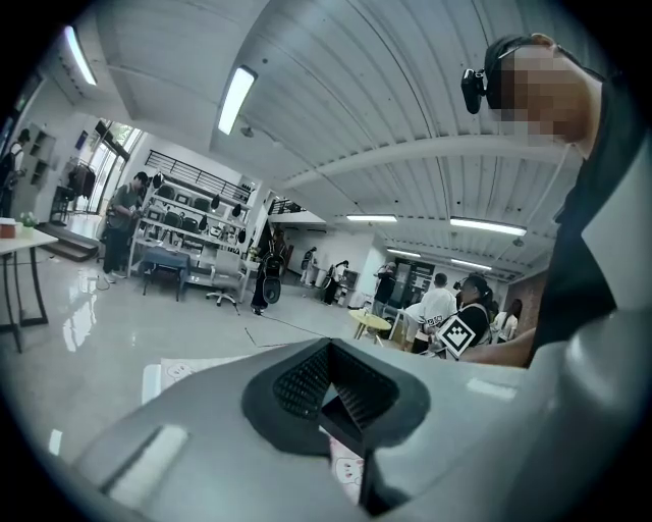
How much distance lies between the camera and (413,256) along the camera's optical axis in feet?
15.684

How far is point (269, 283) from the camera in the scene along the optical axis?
244.8 centimetres

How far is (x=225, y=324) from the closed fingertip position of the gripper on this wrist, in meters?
2.277

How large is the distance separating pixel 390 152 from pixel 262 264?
7.911ft

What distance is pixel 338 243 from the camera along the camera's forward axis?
194.70 inches

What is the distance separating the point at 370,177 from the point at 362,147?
25.71 inches

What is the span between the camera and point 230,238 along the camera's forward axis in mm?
5616

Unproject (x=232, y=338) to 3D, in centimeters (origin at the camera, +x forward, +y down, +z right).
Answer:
(157.6, 91.5, -111.4)

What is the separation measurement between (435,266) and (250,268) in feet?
17.109

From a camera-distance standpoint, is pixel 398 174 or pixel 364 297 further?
pixel 364 297

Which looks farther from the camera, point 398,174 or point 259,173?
point 259,173

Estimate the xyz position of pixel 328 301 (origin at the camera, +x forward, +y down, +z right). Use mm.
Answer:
(4542, 1164, 69)

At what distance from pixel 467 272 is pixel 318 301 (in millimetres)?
4781

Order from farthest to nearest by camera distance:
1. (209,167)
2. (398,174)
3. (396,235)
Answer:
(209,167) → (396,235) → (398,174)

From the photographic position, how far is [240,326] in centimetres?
189.0

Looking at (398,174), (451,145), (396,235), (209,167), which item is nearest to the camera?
(451,145)

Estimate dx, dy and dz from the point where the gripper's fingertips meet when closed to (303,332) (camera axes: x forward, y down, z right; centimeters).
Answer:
(225.8, 109.0, -38.3)

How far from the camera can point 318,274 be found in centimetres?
509.9

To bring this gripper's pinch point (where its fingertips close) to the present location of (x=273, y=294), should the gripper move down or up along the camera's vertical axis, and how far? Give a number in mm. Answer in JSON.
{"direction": "down", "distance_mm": 482}

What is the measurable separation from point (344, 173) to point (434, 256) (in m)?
3.603

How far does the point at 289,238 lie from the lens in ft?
19.968

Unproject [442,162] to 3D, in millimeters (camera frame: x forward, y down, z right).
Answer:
(1429, -1216, 1416)

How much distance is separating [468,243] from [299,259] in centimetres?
520.9

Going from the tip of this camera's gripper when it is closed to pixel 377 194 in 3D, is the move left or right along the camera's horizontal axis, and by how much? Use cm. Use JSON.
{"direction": "right", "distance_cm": 97.2}

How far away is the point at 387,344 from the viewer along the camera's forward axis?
108.32 inches

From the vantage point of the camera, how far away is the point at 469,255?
11.209ft

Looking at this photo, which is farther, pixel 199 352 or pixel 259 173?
pixel 259 173
